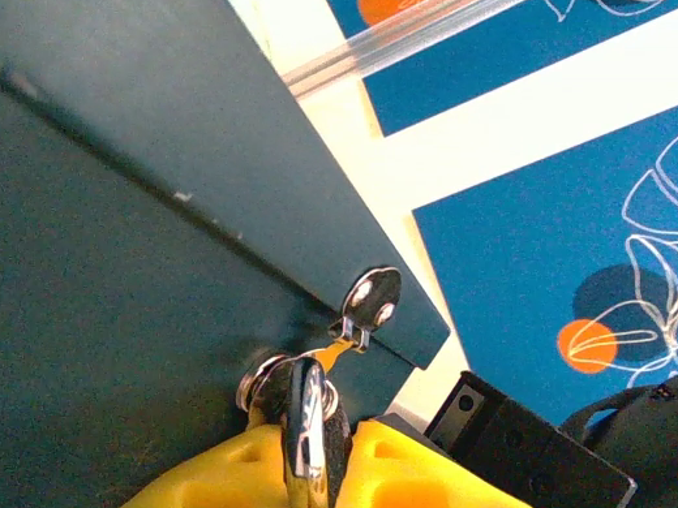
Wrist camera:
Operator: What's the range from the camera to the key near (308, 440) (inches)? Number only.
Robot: 2.6
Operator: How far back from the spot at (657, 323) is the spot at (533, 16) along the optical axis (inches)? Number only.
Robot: 3.9
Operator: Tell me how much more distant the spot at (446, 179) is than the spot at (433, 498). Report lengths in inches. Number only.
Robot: 23.6
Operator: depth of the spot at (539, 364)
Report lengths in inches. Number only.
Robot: 23.7
